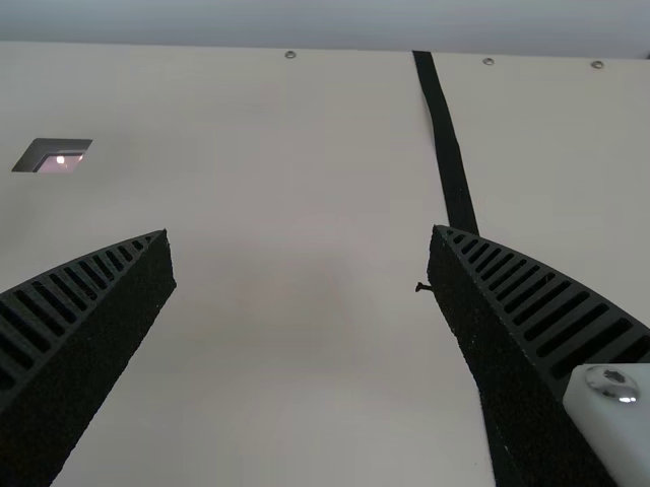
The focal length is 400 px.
Measured from the camera, the closer of the point at (x=428, y=216) and the point at (x=119, y=411) is the point at (x=119, y=411).
The camera's distance to the point at (x=309, y=280) comes out to 31.9 cm.
The actual distance between the point at (x=270, y=261) and the point at (x=391, y=195) is close to 13.1 cm.
From where the picture was taken, the point at (x=391, y=195) is about 37.6 cm away.
Between the point at (x=270, y=261) and the point at (x=351, y=375), the one lying at greater depth is the point at (x=270, y=261).
The vector from the point at (x=351, y=375) to the point at (x=309, y=280) has a length of 8.3 cm.
The point at (x=428, y=216) lies at a distance from the point at (x=375, y=352) of about 14.0 cm.
